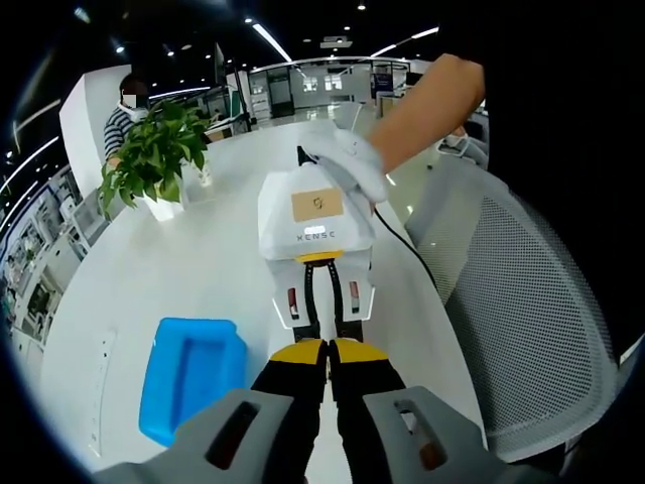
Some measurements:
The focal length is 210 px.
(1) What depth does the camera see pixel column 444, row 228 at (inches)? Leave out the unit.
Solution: 11.9
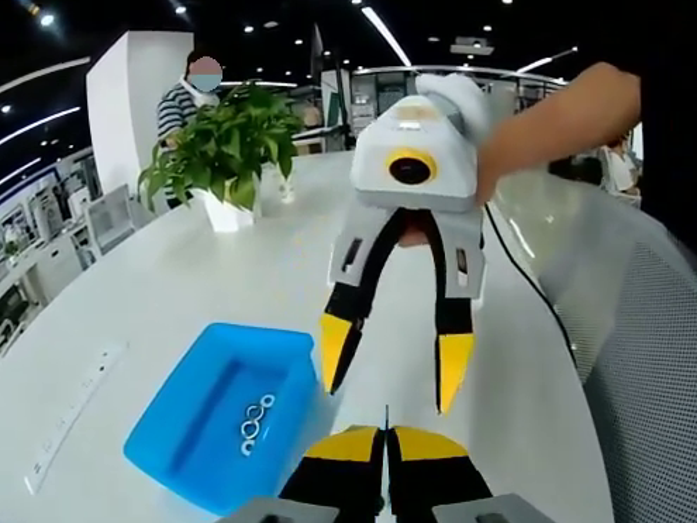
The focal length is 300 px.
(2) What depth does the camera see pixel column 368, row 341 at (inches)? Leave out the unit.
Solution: 12.1
